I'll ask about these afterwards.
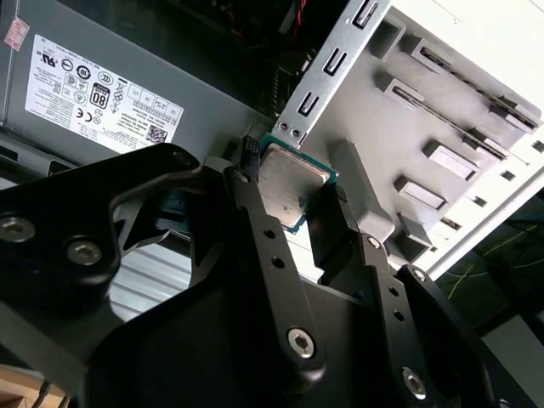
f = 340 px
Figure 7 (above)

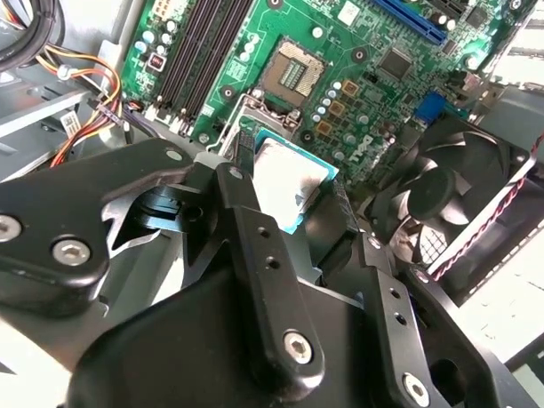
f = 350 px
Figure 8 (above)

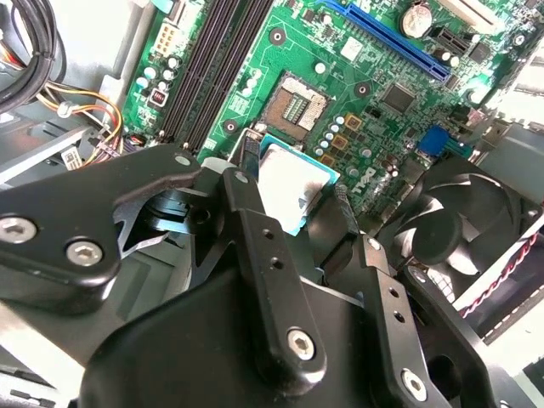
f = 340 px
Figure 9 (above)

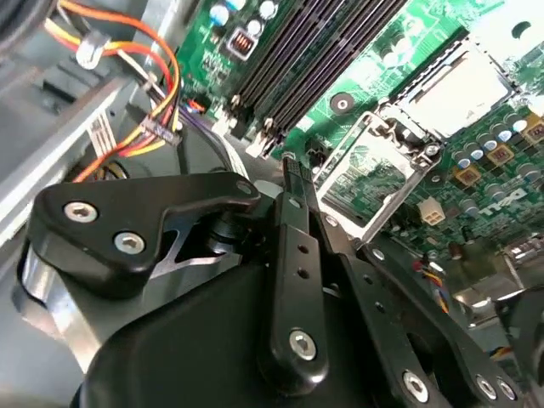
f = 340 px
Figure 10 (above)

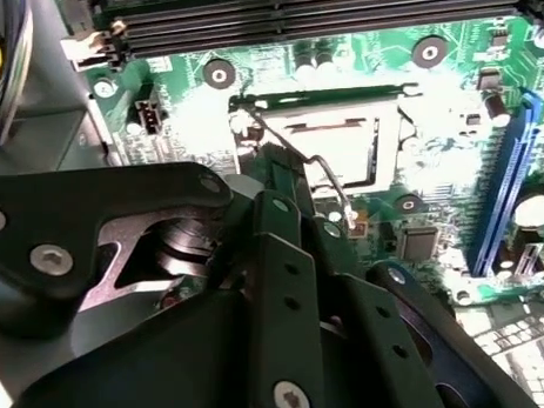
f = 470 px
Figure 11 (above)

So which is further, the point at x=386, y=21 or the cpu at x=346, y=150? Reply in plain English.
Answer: Looking at the point at x=386, y=21 and the cpu at x=346, y=150, the one further back is the cpu at x=346, y=150.
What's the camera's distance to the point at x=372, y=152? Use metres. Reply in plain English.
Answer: In this image, the depth of the point at x=372, y=152 is roughly 0.191 metres.
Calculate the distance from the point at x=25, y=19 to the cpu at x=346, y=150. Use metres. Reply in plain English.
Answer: Measured point to point, the point at x=25, y=19 and the cpu at x=346, y=150 are 0.123 metres apart.
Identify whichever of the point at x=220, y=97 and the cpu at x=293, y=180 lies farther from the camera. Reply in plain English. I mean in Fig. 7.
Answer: As for the point at x=220, y=97 and the cpu at x=293, y=180, the farther away is the point at x=220, y=97.
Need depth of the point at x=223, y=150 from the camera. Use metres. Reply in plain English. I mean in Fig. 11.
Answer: The distance between the lens and the point at x=223, y=150 is 0.195 metres.
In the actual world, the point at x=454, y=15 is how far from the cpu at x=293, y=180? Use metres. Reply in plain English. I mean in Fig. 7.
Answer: Measured point to point, the point at x=454, y=15 and the cpu at x=293, y=180 are 0.258 metres apart.
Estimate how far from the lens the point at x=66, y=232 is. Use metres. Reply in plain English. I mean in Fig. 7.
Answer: In camera coordinates, the point at x=66, y=232 has a depth of 0.066 metres.
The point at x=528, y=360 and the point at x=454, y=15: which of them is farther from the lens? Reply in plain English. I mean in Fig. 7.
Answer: Measured from the camera, the farther of the point at x=528, y=360 and the point at x=454, y=15 is the point at x=528, y=360.
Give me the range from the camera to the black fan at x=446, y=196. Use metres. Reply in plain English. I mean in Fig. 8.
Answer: Looking through the camera, the black fan at x=446, y=196 is about 0.201 metres away.
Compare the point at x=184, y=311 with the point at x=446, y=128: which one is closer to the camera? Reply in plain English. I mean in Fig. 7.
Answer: Of the point at x=184, y=311 and the point at x=446, y=128, the one in front from the camera's view is the point at x=184, y=311.
